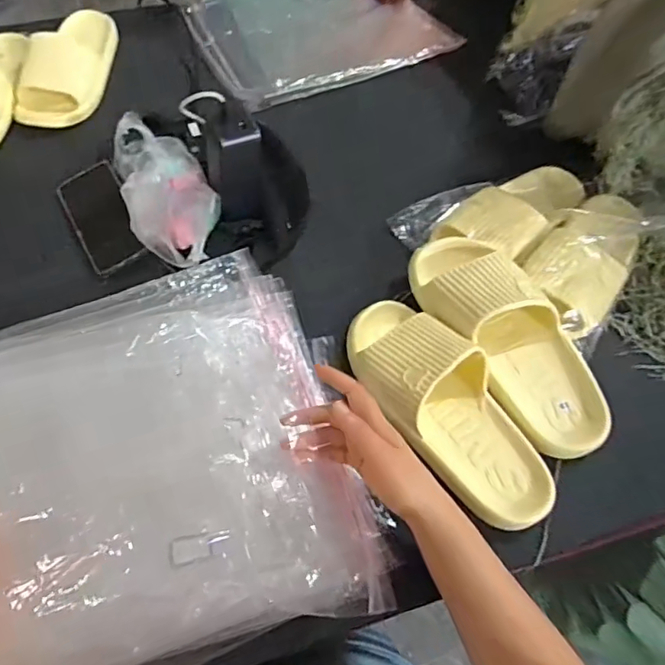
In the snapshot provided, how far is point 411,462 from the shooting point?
0.436 metres

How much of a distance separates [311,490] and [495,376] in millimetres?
236

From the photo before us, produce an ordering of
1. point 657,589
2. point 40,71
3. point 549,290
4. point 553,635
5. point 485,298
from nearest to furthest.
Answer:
point 553,635 < point 485,298 < point 549,290 < point 40,71 < point 657,589

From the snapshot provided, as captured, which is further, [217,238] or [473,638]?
[217,238]

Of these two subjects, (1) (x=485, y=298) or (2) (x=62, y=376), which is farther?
(1) (x=485, y=298)

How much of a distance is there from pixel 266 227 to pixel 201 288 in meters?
0.136

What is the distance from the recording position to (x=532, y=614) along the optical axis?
1.431ft

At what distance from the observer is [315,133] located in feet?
2.454

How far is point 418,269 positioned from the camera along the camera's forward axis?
0.612 metres

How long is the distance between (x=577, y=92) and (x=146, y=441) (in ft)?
2.175

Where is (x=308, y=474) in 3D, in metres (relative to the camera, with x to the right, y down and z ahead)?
(-0.025, 0.128, 0.459)

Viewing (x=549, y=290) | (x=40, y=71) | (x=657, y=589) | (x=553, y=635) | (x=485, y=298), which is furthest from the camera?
(x=657, y=589)

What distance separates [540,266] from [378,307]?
0.587 feet

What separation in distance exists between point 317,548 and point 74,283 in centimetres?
52.0

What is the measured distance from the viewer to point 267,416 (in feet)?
1.666

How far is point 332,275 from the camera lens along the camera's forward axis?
63.8 centimetres

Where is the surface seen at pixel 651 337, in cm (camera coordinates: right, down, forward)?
(35.0, 0.9, 65.5)

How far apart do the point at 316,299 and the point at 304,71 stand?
390mm

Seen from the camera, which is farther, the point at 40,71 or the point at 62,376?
the point at 40,71

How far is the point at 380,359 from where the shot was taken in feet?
1.796

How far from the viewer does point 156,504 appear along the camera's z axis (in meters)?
0.446

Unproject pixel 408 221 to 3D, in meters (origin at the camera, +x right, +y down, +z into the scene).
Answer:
(0.089, -0.139, 0.694)

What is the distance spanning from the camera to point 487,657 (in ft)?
1.445
